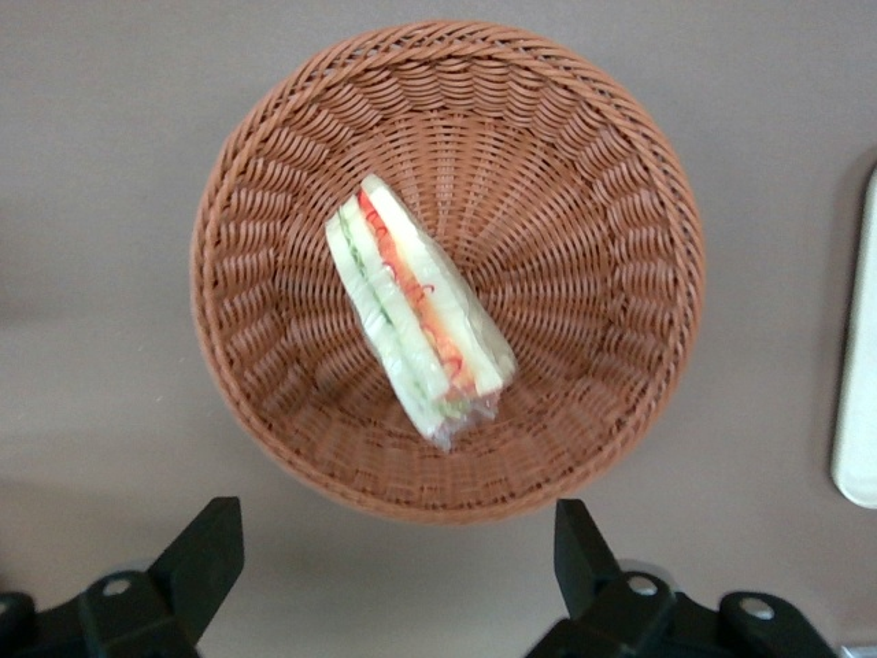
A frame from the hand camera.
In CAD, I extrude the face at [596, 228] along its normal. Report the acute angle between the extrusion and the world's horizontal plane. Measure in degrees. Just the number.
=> 86
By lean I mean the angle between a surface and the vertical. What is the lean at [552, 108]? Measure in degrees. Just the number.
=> 24
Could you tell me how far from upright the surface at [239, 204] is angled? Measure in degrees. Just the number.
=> 28
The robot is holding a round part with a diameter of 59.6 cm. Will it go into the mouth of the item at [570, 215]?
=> No
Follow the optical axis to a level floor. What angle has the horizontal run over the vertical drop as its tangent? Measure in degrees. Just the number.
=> 16
